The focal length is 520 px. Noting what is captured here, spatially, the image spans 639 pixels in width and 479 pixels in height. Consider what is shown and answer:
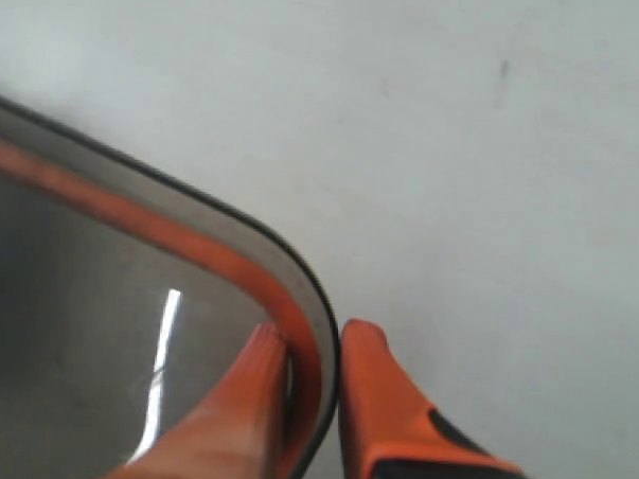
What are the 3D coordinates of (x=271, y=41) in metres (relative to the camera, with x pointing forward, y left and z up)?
(0.275, 0.025, 0.105)

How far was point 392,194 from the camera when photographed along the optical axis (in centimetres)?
26.1

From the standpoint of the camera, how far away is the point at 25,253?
0.710 ft

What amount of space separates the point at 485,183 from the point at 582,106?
57 mm

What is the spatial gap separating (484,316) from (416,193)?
0.067 m

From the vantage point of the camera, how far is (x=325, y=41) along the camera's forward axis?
0.887ft

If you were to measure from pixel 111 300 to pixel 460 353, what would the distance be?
0.518 feet

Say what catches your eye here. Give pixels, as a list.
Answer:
- matt orange seal ring (141,218)

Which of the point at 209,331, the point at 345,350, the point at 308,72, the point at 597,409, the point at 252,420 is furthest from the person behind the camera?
the point at 308,72

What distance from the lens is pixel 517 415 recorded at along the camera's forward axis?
0.245 m

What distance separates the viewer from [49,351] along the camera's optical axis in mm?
218

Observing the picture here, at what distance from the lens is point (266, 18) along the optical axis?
0.907 ft

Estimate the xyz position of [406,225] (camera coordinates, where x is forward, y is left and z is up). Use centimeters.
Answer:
(25.9, -4.3, 0.7)

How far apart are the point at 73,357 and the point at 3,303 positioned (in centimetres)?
3.8

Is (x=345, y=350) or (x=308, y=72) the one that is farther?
(x=308, y=72)

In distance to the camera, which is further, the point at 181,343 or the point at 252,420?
the point at 181,343

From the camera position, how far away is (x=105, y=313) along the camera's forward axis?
0.213 meters

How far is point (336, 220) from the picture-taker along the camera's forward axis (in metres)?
0.265
